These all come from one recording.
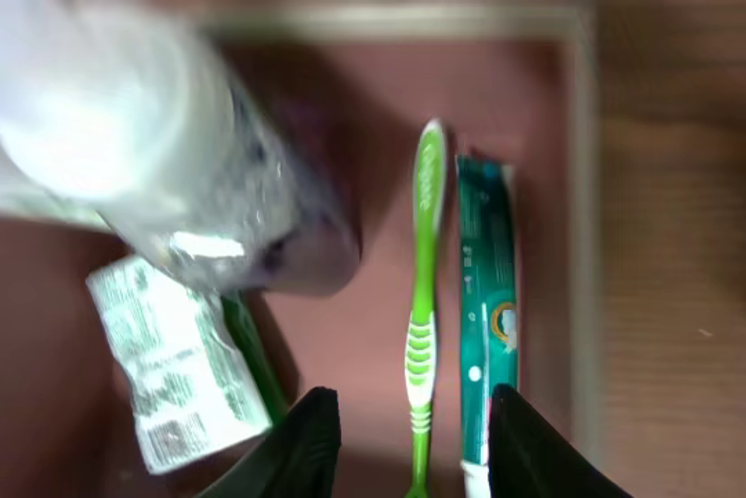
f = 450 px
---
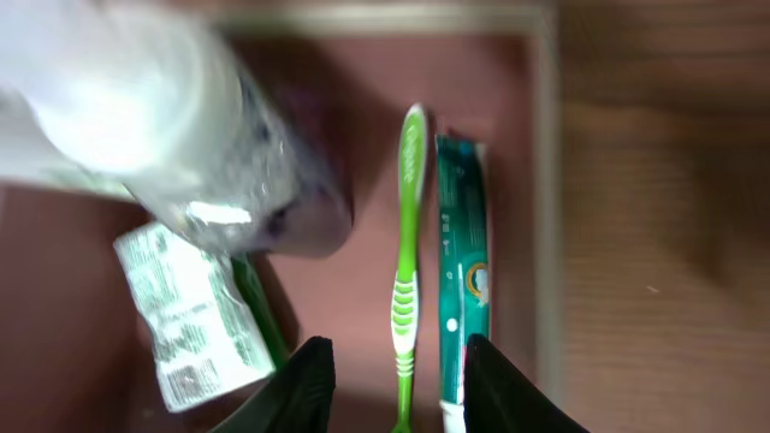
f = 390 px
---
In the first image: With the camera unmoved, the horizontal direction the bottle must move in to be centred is right.
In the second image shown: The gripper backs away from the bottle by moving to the right.
